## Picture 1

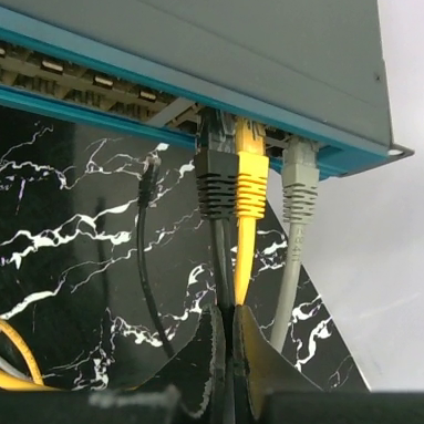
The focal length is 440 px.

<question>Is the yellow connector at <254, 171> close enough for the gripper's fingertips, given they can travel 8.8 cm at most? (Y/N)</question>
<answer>Y</answer>
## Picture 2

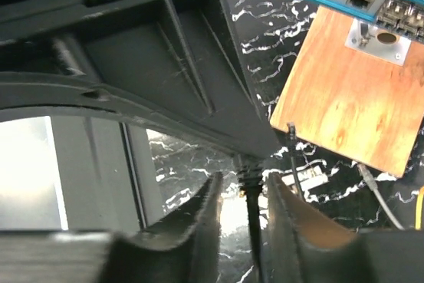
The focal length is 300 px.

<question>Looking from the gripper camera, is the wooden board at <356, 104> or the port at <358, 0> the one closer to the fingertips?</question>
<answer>the port</answer>
